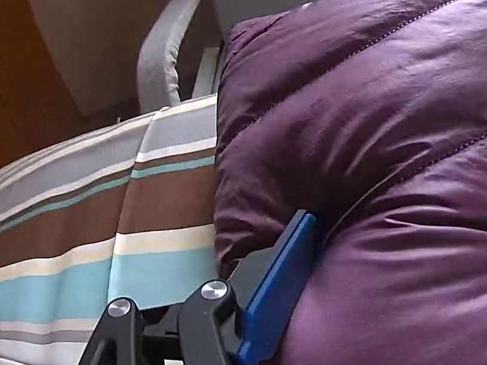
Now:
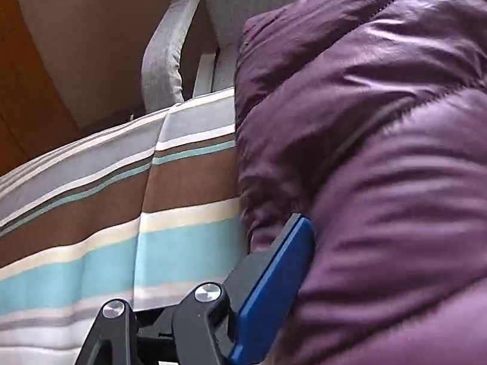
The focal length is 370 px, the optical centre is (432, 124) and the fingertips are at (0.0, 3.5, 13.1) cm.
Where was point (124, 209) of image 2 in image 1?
[102, 225]
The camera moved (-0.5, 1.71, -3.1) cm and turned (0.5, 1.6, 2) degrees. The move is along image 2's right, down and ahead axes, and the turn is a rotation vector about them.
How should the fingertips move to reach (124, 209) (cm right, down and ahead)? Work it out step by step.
Match in image 1: (102, 225)
Lens distortion: too large to triangulate
Depth by eye ≈ 19.8 cm
Right of the camera ≈ -23.0 cm
Down from the camera ≈ 6.4 cm
From the fingertips = (right, down, depth) - fingertips = (-23.0, 6.4, 19.8) - (0.0, 3.5, 13.1) = (-23.0, 2.9, 6.7) cm
Would closing now pinch that exact spot? no
